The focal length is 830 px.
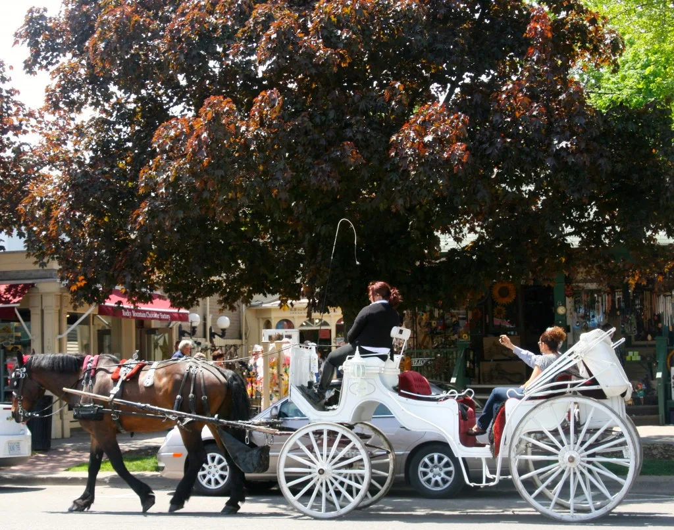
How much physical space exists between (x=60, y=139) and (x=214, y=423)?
302 inches

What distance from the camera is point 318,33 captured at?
1151 centimetres

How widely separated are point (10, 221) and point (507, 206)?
1001 centimetres

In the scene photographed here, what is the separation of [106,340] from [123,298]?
315cm

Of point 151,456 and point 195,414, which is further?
point 151,456

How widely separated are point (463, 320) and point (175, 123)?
9768 millimetres

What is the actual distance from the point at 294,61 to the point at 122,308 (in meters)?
7.43

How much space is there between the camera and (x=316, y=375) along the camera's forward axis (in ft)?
38.8

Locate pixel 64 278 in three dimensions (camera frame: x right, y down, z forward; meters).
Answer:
(-4.36, 0.22, 13.34)

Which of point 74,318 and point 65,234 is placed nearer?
point 65,234

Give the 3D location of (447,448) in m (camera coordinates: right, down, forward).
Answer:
(1.37, 2.29, 10.34)

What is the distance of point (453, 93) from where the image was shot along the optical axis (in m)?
13.2

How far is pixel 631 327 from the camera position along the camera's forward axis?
731 inches

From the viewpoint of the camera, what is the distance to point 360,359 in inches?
344

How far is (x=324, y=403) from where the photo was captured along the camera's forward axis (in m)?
9.33

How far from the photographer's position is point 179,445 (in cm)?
1108

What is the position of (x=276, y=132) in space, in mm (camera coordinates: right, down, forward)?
(-814, -1793, 11242)

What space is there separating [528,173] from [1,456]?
8.57 meters

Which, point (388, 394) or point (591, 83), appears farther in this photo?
point (591, 83)

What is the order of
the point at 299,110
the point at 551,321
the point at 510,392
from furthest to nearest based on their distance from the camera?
the point at 551,321, the point at 299,110, the point at 510,392

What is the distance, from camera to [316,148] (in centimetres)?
1149

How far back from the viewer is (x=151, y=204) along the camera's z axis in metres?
11.8

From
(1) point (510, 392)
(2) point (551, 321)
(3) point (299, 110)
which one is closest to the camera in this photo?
(1) point (510, 392)
